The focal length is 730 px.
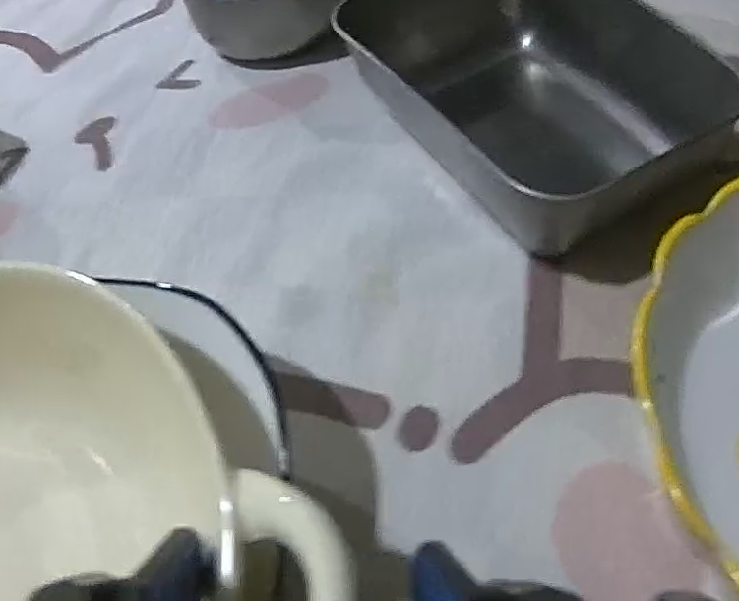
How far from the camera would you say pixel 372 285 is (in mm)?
250

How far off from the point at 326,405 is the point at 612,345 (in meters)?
0.093

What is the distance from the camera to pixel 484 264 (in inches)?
9.81

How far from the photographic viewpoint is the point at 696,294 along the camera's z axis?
209 mm

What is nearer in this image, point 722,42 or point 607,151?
point 607,151

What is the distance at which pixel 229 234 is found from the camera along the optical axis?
10.72 inches

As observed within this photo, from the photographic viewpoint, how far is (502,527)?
19.8 cm

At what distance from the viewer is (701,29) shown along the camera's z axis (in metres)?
0.312

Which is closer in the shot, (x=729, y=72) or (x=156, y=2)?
(x=729, y=72)

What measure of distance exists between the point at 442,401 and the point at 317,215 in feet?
0.294

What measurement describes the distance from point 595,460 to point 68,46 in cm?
34.6

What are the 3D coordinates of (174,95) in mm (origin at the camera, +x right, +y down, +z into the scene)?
(-89, -98, 326)

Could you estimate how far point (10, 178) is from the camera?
0.311m

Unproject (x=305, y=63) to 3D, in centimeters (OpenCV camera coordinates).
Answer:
(-2.8, -10.9, 32.4)

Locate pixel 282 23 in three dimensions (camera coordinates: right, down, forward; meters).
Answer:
(-0.036, -0.123, 0.306)

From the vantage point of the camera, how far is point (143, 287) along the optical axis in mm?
196

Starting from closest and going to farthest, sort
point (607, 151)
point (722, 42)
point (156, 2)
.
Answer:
1. point (607, 151)
2. point (722, 42)
3. point (156, 2)

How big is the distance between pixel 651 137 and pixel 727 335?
9.4 centimetres

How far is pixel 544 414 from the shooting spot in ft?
0.707

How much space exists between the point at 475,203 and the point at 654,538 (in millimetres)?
133

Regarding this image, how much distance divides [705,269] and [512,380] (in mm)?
70

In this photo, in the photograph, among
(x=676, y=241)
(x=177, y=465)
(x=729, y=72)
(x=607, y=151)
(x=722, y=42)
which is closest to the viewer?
(x=177, y=465)
